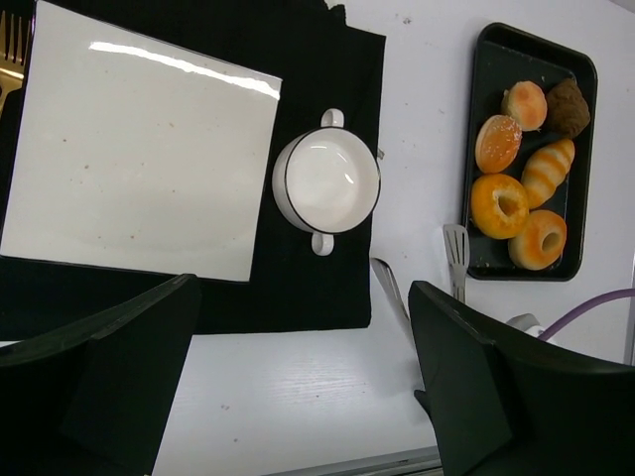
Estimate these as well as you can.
Query: Give the depth of the black tray near (486,69) relative to the camera. I need it in cm. A rough figure will do.
Result: 53 centimetres
Query: Give the depth of the bread near (548,172) relative to the camera. I need it in cm. A rough figure will do.
Result: 55 centimetres
Query: How much distance separates the camera from the spot at pixel (64,120), in cm? A rough figure will do.
Result: 33 centimetres
Query: In this photo, does the spot at pixel (284,422) lie less than 20 centimetres from the point the shot was taken from? (yes/no)
Result: No
Query: Figure out whether the spot at pixel (303,32) or the spot at pixel (477,183) is nearer the camera.
Result: The spot at pixel (303,32)
Query: Find the distance between the spot at pixel (142,277) and the camera. I need it in cm. A rough figure will do.
Result: 36 centimetres
Query: What depth would a depth sensor at the camera report for the spot at pixel (541,245), in cm? A rough figure will do.
Result: 54 centimetres
